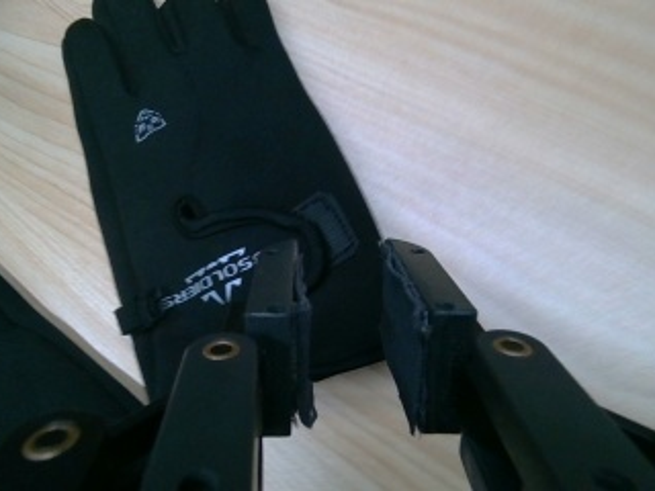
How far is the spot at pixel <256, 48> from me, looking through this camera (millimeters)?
189 mm
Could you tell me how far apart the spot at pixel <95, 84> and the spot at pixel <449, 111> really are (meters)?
0.151 m
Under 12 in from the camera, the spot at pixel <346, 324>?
yes
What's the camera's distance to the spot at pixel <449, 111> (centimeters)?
18.3 cm
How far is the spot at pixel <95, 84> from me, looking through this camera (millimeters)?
187 mm
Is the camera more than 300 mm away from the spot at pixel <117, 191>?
no
